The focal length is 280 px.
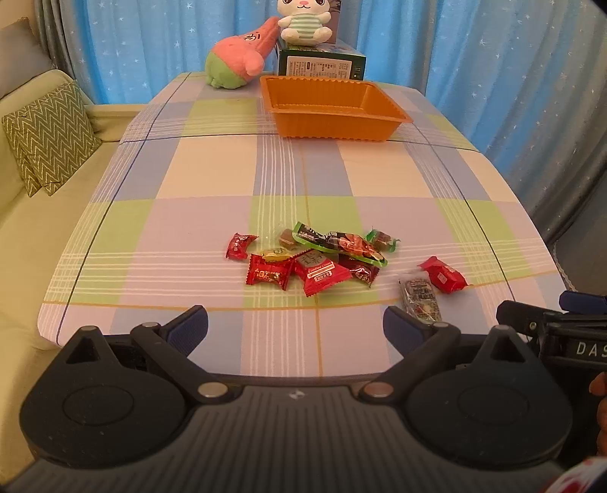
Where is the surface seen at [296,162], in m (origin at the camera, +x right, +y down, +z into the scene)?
(0.001, -0.130, 0.460)

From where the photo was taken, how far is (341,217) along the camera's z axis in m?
0.388

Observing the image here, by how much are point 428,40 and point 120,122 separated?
1.264 meters

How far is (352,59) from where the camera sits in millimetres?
559

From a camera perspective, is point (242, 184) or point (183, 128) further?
point (183, 128)

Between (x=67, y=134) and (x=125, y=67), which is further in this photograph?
(x=125, y=67)

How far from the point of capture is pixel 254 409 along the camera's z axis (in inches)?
2.09

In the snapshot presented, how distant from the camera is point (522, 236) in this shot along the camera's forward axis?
0.398 m

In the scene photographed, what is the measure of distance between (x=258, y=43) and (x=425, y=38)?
21.15 inches

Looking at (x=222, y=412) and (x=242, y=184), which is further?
(x=242, y=184)

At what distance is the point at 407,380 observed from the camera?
0.063 metres

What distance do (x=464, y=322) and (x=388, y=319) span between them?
0.237 m

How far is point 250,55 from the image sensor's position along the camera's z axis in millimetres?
581

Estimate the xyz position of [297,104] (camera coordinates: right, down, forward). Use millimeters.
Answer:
(3, -315, 602)

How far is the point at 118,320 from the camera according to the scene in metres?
0.260

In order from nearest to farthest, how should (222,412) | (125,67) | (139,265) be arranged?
(222,412), (139,265), (125,67)

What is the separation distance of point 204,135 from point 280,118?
15.5cm

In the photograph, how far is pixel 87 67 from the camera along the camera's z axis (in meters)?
0.912

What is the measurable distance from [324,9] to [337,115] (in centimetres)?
33.4

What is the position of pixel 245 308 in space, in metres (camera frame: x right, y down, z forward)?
(-0.053, 0.072, 0.289)

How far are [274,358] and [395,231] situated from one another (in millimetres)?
238

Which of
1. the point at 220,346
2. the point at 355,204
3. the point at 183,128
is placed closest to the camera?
the point at 220,346

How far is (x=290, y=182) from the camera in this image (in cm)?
42.5
